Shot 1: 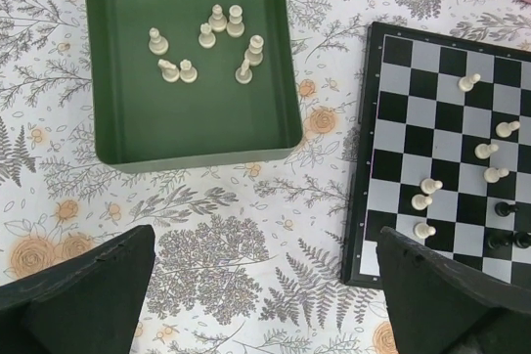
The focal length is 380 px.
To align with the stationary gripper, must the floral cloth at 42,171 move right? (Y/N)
Y.

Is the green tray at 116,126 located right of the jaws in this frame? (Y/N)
N.

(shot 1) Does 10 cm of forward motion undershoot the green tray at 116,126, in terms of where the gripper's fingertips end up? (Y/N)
Y.

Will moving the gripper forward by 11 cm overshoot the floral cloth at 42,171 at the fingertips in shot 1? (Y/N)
N.

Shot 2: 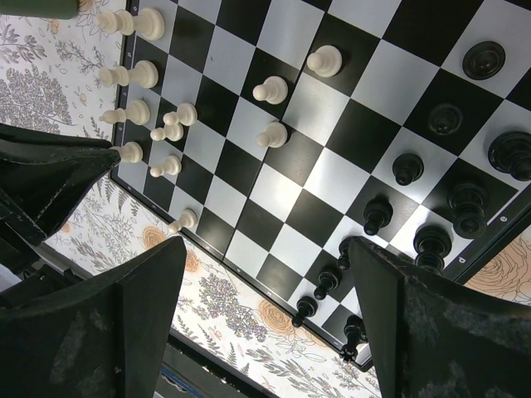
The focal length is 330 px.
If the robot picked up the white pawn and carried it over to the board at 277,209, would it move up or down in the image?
Down.

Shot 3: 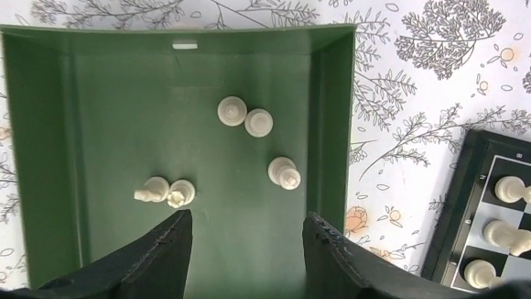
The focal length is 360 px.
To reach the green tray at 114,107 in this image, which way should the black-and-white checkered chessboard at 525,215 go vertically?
Up.

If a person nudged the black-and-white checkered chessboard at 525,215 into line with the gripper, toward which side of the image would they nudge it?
Left.

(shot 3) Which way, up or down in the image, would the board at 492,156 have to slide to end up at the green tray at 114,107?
Up.

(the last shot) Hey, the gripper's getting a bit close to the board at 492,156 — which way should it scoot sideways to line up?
Right.

